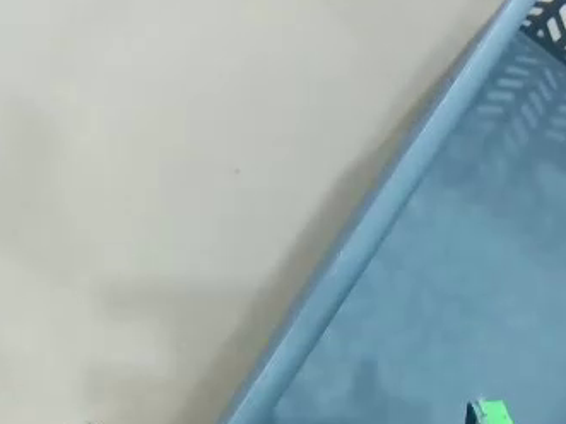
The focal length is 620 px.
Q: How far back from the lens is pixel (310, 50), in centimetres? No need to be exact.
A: 27 cm
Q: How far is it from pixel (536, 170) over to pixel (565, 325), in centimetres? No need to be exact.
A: 7 cm
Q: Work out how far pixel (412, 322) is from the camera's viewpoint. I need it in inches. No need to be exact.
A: 10 in
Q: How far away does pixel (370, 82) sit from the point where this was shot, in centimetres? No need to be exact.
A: 27 cm
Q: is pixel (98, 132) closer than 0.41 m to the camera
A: Yep
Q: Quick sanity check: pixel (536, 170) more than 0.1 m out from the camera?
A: Yep
